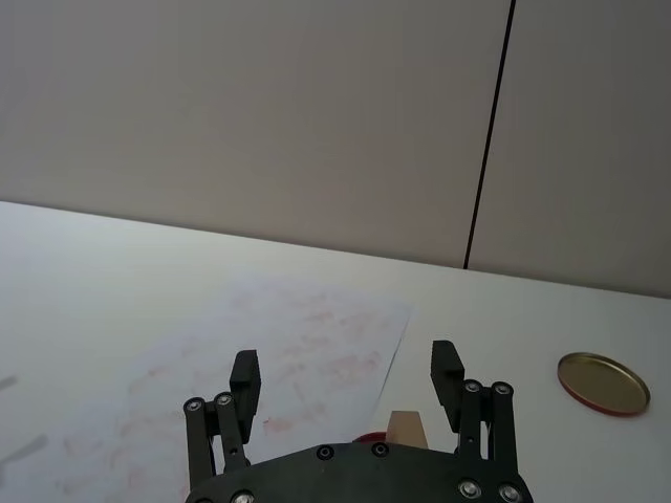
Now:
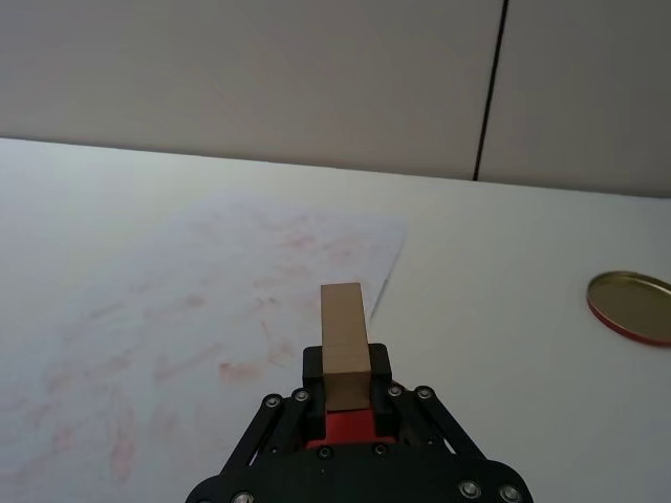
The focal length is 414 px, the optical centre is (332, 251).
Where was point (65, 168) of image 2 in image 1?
[107, 239]
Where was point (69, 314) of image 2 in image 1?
[127, 372]
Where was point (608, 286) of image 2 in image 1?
[574, 365]
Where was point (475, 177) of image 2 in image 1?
[465, 265]
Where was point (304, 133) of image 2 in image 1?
[321, 222]
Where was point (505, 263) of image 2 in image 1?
[492, 342]
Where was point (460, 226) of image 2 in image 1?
[454, 309]
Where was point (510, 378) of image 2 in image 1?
hidden
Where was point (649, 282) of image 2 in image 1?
[606, 362]
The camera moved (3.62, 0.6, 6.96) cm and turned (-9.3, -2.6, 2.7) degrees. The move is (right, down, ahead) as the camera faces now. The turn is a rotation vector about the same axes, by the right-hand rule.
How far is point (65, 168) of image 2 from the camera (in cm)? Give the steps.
Match in image 1: (107, 239)
Lens distortion: small
Corrected for the turn = (107, 239) rotated by (9.3, 2.6, -2.7) degrees = (126, 182)
Disparity in x = 126 - 65 = 61 px
Pixels from centre = 126 - 332 = -206 px
Depth = (focal length · move right - pixels from centre · move ahead) / disparity = (414 · 3.62 - (-206) · 6.96) / 61 = (1498.68 - (-1433.76)) / 61 = 2932.44 / 61 = 48.1 cm
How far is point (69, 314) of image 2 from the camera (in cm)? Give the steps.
Match in image 1: (127, 372)
Lens distortion: small
Corrected for the turn = (127, 372) rotated by (9.3, 2.6, -2.7) degrees = (160, 309)
Disparity in x = 160 - 69 = 91 px
Pixels from centre = 160 - 332 = -172 px
Depth = (focal length · move right - pixels from centre · move ahead) / disparity = (414 · 3.62 - (-172) · 6.96) / 91 = (1498.68 - (-1197.12)) / 91 = 2695.8 / 91 = 29.6 cm
